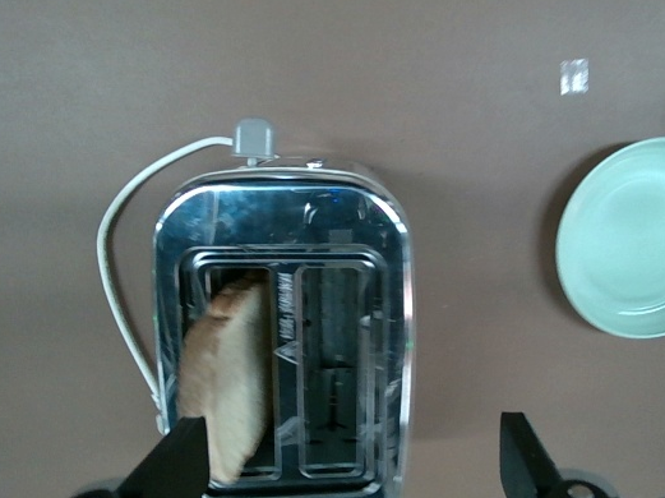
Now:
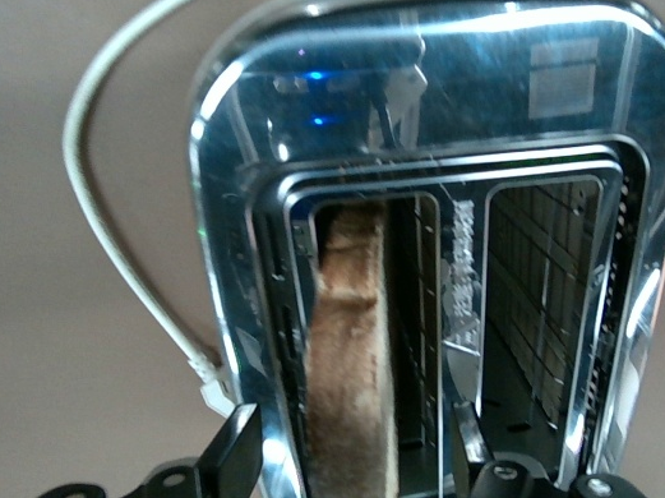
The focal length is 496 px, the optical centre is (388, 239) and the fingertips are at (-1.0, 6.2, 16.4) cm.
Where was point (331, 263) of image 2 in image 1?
[216, 300]
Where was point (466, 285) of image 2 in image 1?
[288, 319]
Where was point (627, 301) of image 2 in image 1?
[383, 339]
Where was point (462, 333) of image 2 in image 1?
[286, 348]
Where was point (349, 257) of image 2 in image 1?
[226, 297]
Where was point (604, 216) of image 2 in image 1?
[362, 288]
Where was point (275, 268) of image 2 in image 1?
[189, 301]
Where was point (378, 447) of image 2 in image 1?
[211, 383]
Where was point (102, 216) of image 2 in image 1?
[112, 280]
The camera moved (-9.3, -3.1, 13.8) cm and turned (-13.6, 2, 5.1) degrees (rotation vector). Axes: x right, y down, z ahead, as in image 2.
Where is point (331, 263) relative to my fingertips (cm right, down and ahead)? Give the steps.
In image 1: (216, 300)
Lens distortion: small
Without the rotation = (216, 300) rotated by (13.6, -2, -5.1) degrees = (198, 198)
Shift in x = 198 − 331 = -133 px
Pixels from centre = 198 − 388 = -190 px
Depth = (focal length × move right − pixels from centre × move ahead) / shift = (496 × (-9.3) − (-190) × 13.8) / (-133) = (-4612.8 − (-2622)) / (-133) = -1990.8 / (-133) = 15.0 cm
Right of the camera = (x − centre x) × depth / focal length = (331 − 388) × 15.0 / 496 = -1.7 cm
Down from the camera = (y − centre y) × depth / focal length = (263 − 239) × 15.0 / 496 = 0.7 cm
From the fingertips = (right, down, depth) − fingertips = (-1.7, 0.7, 15.0) − (-1.0, 6.2, 16.4) = (-0.7, -5.5, -1.4) cm
Would the fingertips close on that exact spot? no
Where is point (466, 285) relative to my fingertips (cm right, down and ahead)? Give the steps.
In image 1: (288, 319)
Lens distortion: small
Without the rotation = (288, 319) rotated by (13.6, -2, -5.1) degrees = (273, 210)
Shift in x = 273 − 466 = -193 px
Pixels from centre = 273 − 388 = -115 px
Depth = (focal length × move right − pixels from centre × move ahead) / shift = (496 × (-9.3) − (-115) × 13.8) / (-193) = (-4612.8 − (-1587)) / (-193) = -3025.8 / (-193) = 15.7 cm
Right of the camera = (x − centre x) × depth / focal length = (466 − 388) × 15.7 / 496 = 2.5 cm
Down from the camera = (y − centre y) × depth / focal length = (285 − 239) × 15.7 / 496 = 1.5 cm
From the fingertips = (right, down, depth) − fingertips = (2.5, 1.5, 15.7) − (-1.0, 6.2, 16.4) = (3.5, -4.7, -0.7) cm
Would the fingertips close on that exact spot? no
